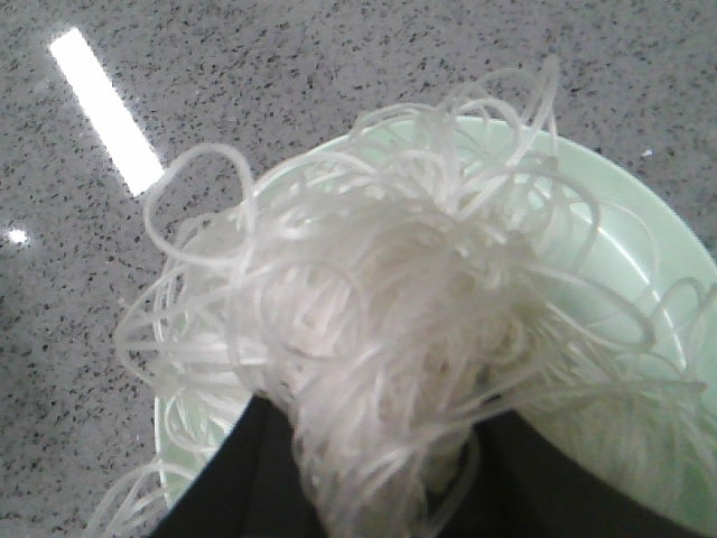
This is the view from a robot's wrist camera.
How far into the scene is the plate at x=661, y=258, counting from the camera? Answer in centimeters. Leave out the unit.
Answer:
18
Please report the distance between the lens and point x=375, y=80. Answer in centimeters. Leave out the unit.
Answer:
24
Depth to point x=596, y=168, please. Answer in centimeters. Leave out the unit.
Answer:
19
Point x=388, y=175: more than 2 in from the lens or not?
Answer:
yes
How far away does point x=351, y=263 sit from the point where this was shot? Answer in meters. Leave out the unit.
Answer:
0.11
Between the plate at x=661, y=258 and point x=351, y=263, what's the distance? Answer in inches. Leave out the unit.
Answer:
5
